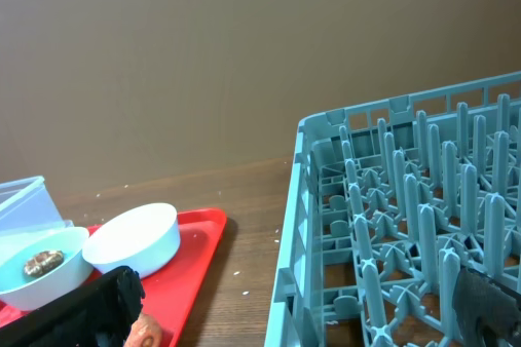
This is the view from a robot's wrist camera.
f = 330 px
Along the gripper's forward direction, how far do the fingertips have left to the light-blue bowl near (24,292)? Around 204 millimetres forward.
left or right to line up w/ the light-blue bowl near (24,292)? Confirmed: left.
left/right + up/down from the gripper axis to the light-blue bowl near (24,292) You'd move 308 millimetres left and 218 millimetres down.
